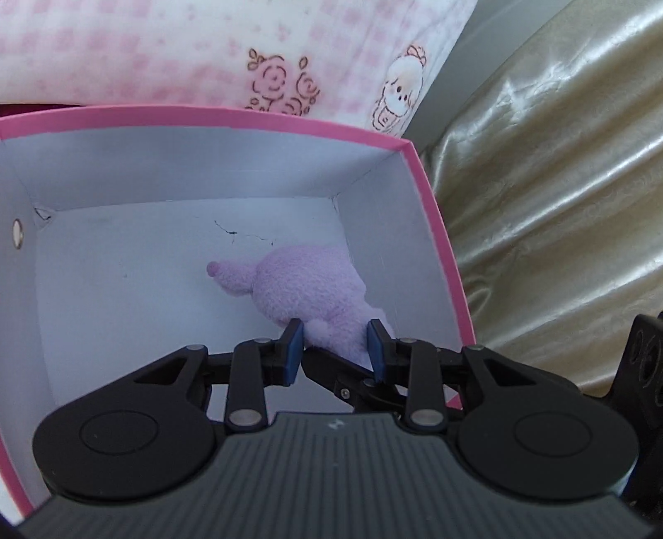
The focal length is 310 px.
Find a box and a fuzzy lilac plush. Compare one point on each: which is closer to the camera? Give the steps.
Box: pixel (118, 202), depth ~ 18.8 cm
Fuzzy lilac plush: pixel (314, 285), depth ~ 14.3 cm
Comparison: 14.3 < 18.8
Closer: fuzzy lilac plush
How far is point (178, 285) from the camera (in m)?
0.205
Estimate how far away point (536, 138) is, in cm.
47.0
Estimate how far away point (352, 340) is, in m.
0.145
